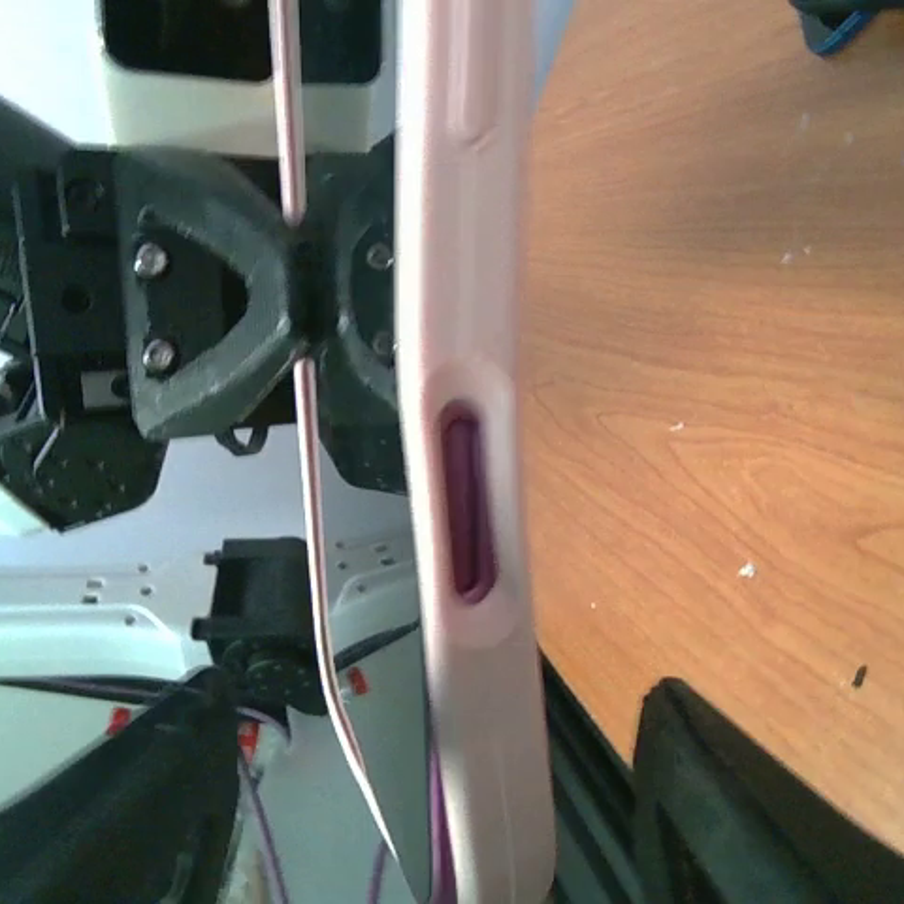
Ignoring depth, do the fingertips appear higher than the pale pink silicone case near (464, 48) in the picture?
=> No.
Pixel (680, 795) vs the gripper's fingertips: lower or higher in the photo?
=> In the photo, pixel (680, 795) appears lower than the gripper's fingertips.
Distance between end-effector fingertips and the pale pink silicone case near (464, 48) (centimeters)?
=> 7.5 centimeters, roughly.
